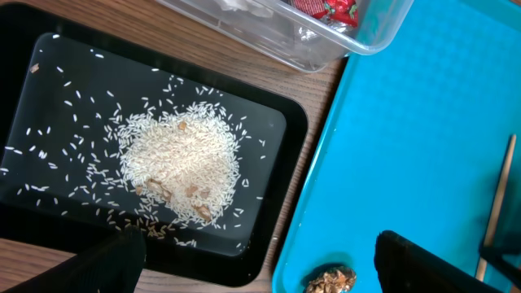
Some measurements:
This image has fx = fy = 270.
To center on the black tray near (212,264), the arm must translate left.
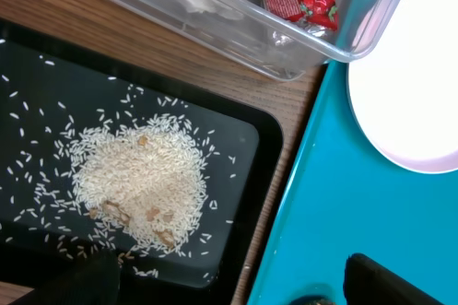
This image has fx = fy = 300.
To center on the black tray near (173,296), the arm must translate left.
